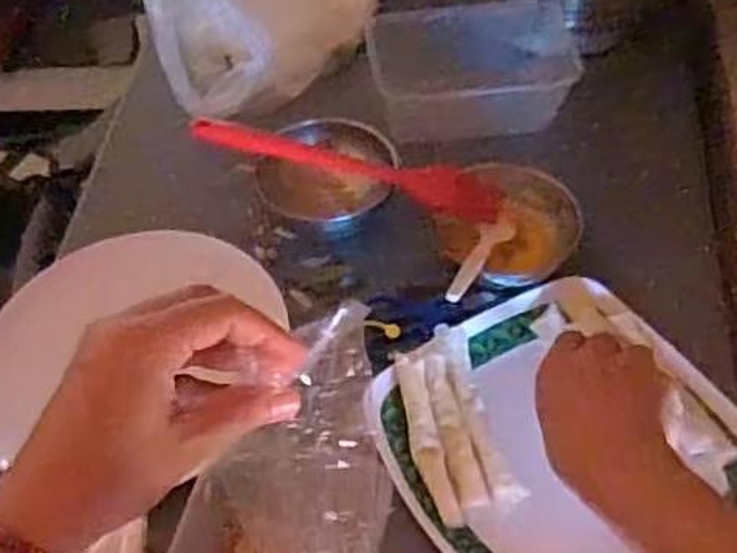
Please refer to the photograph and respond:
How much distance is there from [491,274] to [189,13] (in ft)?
1.13

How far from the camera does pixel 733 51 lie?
34.86 inches

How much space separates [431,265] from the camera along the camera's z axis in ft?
2.24

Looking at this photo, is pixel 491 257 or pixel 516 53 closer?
pixel 491 257

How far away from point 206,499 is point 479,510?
7.10 inches

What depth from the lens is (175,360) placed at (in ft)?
1.11

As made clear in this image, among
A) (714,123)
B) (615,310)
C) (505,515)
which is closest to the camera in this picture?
(505,515)

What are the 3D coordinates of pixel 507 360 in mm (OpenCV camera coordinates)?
(98, 62, 671)

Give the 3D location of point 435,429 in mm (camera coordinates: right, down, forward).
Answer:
(44, 105, 617)

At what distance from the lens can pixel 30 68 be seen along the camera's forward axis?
2.28 meters

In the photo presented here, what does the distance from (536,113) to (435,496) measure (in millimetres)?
400

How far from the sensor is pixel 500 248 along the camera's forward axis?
0.70 meters

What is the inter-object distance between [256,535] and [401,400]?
0.15 meters

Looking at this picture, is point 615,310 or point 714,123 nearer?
point 615,310

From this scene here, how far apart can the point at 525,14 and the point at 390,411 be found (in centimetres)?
41.3

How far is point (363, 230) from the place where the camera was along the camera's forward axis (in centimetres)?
71.2

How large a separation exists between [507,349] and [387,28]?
0.35 m

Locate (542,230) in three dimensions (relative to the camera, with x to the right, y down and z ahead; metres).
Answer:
(0.129, -0.034, 0.710)

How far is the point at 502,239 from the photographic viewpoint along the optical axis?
70.8 cm

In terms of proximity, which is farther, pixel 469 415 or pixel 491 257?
pixel 491 257

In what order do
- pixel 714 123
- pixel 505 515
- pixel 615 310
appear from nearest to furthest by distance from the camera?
pixel 505 515
pixel 615 310
pixel 714 123

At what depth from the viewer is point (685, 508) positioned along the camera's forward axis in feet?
1.51

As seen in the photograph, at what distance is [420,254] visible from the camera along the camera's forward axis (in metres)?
0.69
